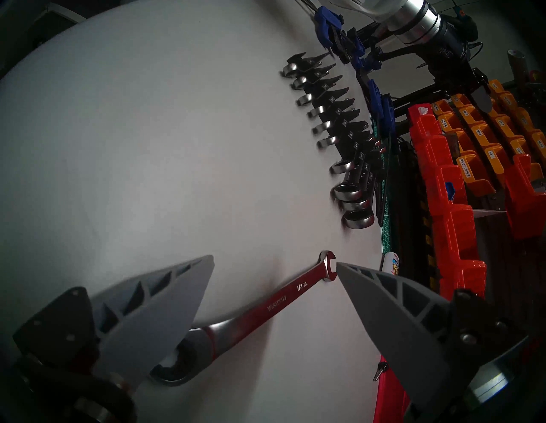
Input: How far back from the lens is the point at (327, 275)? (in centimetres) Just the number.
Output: 19
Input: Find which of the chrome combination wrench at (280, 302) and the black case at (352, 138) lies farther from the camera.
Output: black case
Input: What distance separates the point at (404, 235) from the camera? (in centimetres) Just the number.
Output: 49
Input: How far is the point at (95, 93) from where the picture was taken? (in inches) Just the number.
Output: 3
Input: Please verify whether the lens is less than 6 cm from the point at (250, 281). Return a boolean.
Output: false
